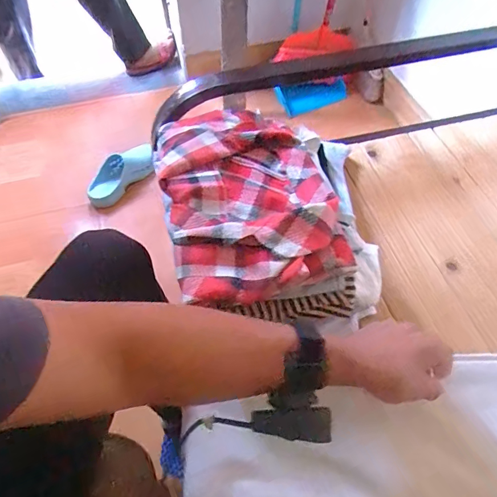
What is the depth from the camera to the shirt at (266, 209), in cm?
50.6
